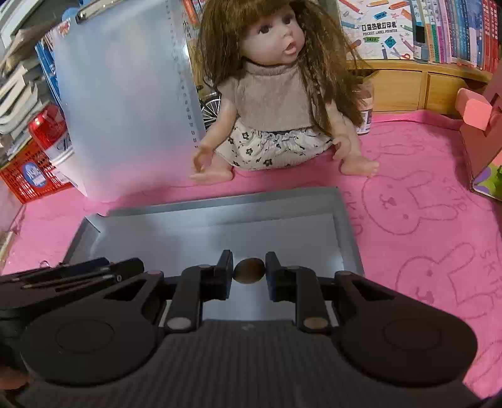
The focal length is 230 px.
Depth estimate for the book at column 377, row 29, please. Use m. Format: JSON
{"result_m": 0.220}

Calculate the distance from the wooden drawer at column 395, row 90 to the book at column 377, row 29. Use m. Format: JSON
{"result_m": 0.097}

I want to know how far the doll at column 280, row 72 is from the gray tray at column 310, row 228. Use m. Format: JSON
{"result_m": 0.159}

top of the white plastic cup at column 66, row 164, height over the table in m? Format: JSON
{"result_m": 0.093}

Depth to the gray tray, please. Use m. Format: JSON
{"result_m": 0.206}

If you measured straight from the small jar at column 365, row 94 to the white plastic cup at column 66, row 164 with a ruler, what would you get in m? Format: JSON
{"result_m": 0.452}

